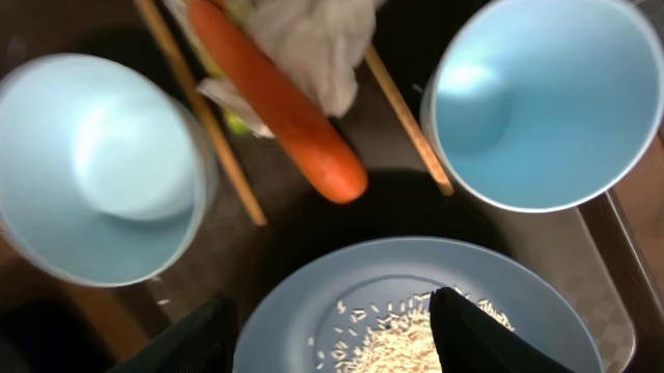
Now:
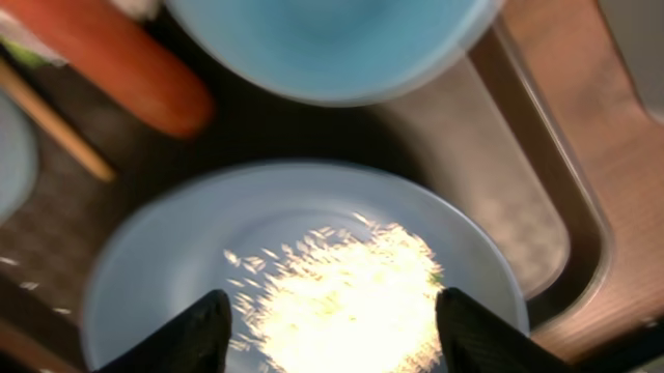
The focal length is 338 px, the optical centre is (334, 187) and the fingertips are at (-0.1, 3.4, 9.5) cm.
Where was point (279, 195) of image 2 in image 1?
[398, 262]
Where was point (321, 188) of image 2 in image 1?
[435, 261]
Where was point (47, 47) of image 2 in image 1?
[265, 127]
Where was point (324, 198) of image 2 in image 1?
[433, 268]
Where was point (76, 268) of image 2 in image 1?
[204, 294]
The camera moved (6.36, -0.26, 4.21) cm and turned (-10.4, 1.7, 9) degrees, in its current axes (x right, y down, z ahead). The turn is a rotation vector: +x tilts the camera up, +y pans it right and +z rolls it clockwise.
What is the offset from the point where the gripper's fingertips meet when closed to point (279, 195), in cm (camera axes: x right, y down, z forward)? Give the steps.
In image 1: (398, 262)
Lens distortion: small
With the camera's turn undone = (398, 262) rotated by (10.4, -1.7, -9) degrees = (392, 190)
Parallax in x = 392 - 279 = 113 px
Pixels from centre = 392 - 334 = 58 px
Depth = (focal length * move right - pixels from centre * move ahead) / parallax = (338 * 6.36 - 58 * 4.21) / 113 = (2149.68 - 244.18) / 113 = 1905.5 / 113 = 16.9 cm
Right of the camera = (x - centre x) * depth / focal length = (279 - 334) * 16.9 / 338 = -2.7 cm
Down from the camera = (y - centre y) * depth / focal length = (195 - 187) * 16.9 / 338 = 0.4 cm
Offset = (right, down, depth) - fingertips = (-2.7, 0.4, 16.9) - (-0.1, 3.4, 9.5) = (-2.6, -3.0, 7.4) cm
Between the fingers? no
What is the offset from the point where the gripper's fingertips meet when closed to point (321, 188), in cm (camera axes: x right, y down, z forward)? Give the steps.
In image 1: (435, 261)
Lens distortion: small
With the camera's turn undone = (435, 261) rotated by (10.4, -1.7, -9) degrees = (428, 183)
Parallax in x = 428 - 321 = 107 px
Pixels from centre = 428 - 334 = 94 px
Depth = (focal length * move right - pixels from centre * move ahead) / parallax = (338 * 6.36 - 94 * 4.21) / 107 = (2149.68 - 395.74) / 107 = 1753.94 / 107 = 16.4 cm
Right of the camera = (x - centre x) * depth / focal length = (321 - 334) * 16.4 / 338 = -0.6 cm
Down from the camera = (y - centre y) * depth / focal length = (188 - 187) * 16.4 / 338 = 0.0 cm
Offset = (right, down, depth) - fingertips = (-0.6, 0.0, 16.4) - (-0.1, 3.4, 9.5) = (-0.5, -3.4, 6.9) cm
Between the fingers? no
